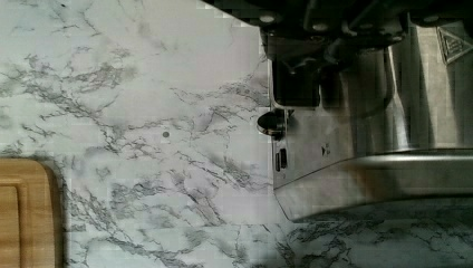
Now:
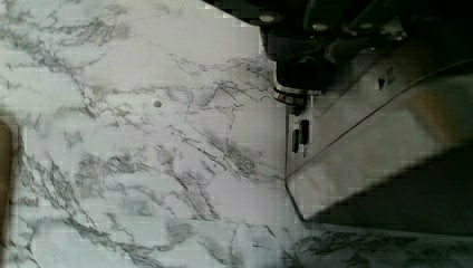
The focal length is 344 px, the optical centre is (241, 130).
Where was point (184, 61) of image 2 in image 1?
[183, 93]
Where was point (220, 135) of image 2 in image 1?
[219, 155]
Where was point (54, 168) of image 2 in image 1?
[92, 198]
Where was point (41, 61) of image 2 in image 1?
[67, 109]
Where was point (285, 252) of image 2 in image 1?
[278, 243]
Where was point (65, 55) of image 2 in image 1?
[85, 101]
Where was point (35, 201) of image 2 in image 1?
[83, 227]
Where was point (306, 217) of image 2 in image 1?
[291, 218]
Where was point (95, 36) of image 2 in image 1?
[107, 80]
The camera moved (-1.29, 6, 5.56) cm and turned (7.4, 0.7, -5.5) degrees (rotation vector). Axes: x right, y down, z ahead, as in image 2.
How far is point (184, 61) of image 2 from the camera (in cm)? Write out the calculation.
Match in image 1: (183, 93)
Lens distortion: small
With the camera's turn undone = (183, 93) rotated by (-7.4, -0.7, 5.5) degrees = (181, 132)
Shift in y = 132 - 61 = 71 px
Pixels from centre = 132 - 130 = 2 px
Depth = (focal length * move down - pixels from centre * move ahead) / shift = (344 * 6 - 2 * 5.56) / 71 = (2064 - 11.12) / 71 = 2052.88 / 71 = 28.9 cm
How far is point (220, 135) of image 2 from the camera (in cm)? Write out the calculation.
Match in image 1: (219, 155)
Lens distortion: small
With the camera's turn undone = (219, 155) rotated by (-7.4, -0.7, 5.5) degrees = (210, 198)
Shift in y = 198 - 135 = 63 px
Pixels from centre = 198 - 130 = 68 px
Depth = (focal length * move down - pixels from centre * move ahead) / shift = (344 * 6 - 68 * 5.56) / 63 = (2064 - 378.08) / 63 = 1685.92 / 63 = 26.8 cm
